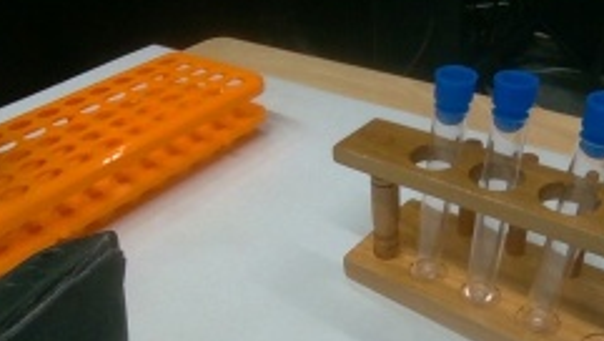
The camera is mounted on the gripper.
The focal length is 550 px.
Point [124, 231] from point [449, 53], distance? Use metres.
Answer:
1.45 meters
Give me the range from the camera to point [374, 63]. Use metres.
Answer:
1.73 meters
How far does the camera sit from point [449, 53]? Use metres.
Answer:
1.64 meters
Report the depth value at point [296, 28]. Use metres.
Answer:
1.72 meters
Taking 0.7 meters as the threshold, is point [382, 109] beyond it from the camera? Yes or no?
Answer:
No
Does point [124, 231] sit beyond the 0.8 meters mark from the camera? Yes or no?
Answer:
No
Work out how far point [164, 169] is from the camera's viewpoint. Use metres.
Answer:
0.40 meters
